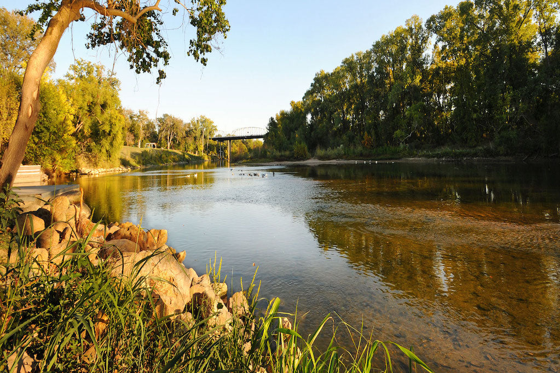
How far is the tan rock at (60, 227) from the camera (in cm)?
525.0
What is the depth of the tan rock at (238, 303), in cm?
383.5
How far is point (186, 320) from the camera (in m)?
3.303
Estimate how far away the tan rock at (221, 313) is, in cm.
356.1
